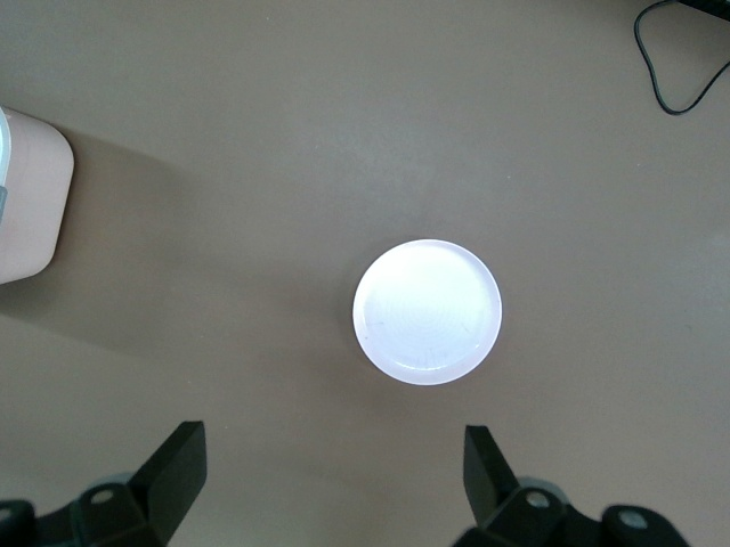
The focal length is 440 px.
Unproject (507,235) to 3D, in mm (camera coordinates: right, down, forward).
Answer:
(174, -50, 551)

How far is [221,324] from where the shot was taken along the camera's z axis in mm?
573

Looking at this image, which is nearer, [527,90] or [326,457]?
[527,90]

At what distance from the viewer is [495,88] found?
0.53m

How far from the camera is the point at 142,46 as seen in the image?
53.4 centimetres

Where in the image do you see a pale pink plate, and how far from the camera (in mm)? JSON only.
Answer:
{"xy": [428, 311], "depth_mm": 558}

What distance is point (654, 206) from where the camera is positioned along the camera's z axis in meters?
0.54

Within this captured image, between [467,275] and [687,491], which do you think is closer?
[467,275]

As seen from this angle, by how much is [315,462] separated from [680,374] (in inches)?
19.41

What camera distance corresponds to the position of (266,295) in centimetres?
56.7

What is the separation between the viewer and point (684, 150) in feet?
1.75

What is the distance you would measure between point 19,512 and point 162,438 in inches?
21.71

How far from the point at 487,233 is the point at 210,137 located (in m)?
0.36

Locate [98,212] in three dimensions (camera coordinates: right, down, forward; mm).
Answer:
(-344, -80, 559)

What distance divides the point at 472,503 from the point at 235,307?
0.48 meters

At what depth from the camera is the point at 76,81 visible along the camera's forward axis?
0.54m

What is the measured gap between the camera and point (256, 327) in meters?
0.57

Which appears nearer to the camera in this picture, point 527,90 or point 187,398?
point 527,90
